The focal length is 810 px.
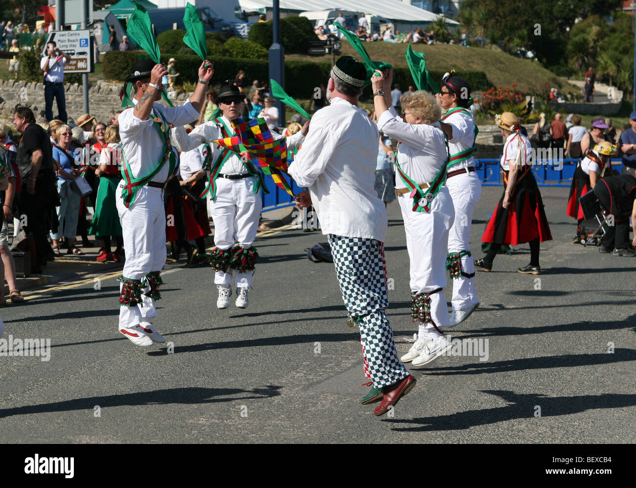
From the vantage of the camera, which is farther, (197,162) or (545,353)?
(197,162)

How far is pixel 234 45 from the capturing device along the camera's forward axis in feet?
116

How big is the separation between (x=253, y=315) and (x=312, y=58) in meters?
33.9

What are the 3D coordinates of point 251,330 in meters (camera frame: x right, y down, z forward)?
(-0.63, 0.81, 7.64)

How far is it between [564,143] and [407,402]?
25.0 meters

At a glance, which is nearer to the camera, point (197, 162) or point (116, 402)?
point (116, 402)

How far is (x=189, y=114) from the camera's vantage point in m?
6.78

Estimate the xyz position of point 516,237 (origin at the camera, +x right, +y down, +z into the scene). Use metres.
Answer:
(2.52, -0.08, 10.31)

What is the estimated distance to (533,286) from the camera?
9.78m

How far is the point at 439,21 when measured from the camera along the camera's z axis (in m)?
54.3

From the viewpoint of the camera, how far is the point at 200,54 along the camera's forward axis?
7109mm

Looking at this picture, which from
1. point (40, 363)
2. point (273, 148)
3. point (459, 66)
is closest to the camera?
point (40, 363)

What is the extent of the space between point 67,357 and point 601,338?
15.2 ft

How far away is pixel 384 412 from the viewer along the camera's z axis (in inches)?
195

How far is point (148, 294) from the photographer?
22.6 feet

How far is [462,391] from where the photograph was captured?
5727mm

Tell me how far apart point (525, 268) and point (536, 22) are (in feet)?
179

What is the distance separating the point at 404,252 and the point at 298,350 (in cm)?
583

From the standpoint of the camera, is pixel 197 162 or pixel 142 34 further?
pixel 197 162

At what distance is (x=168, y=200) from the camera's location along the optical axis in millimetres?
11273

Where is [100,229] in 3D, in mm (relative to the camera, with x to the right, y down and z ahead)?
(-3085, -208, 11539)
